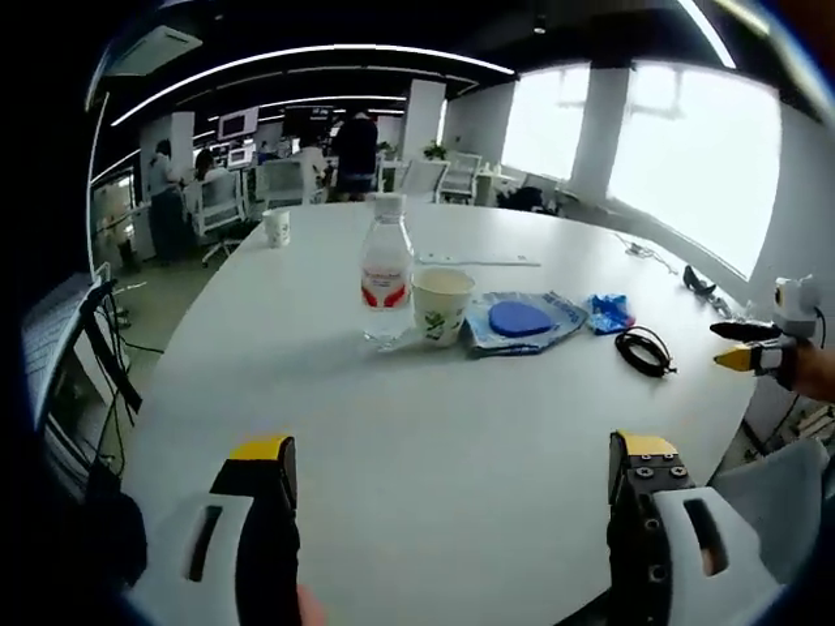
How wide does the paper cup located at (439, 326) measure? I'd put it at 2.2 in.
